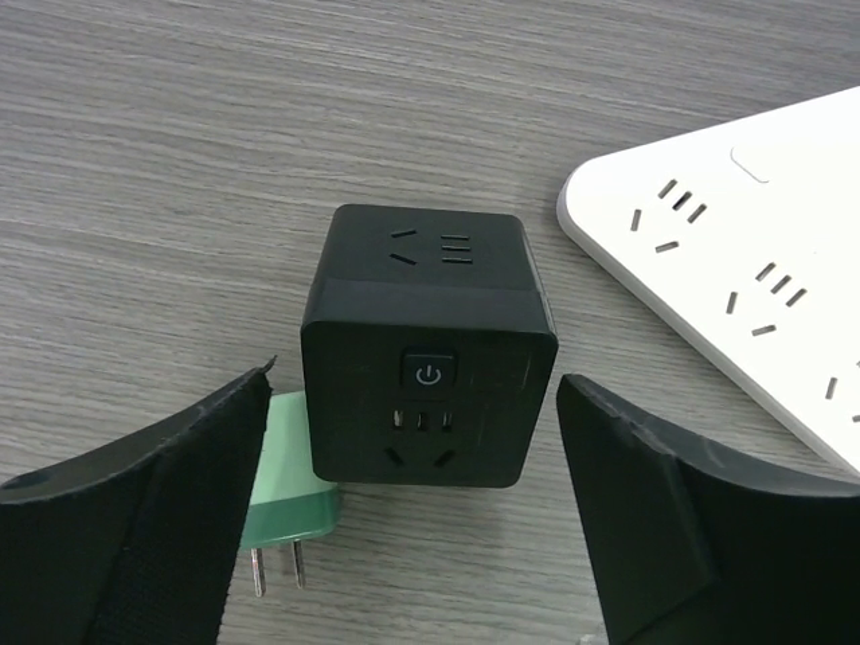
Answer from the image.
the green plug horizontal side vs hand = left
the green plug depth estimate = 16 cm
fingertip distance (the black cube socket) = 3 cm
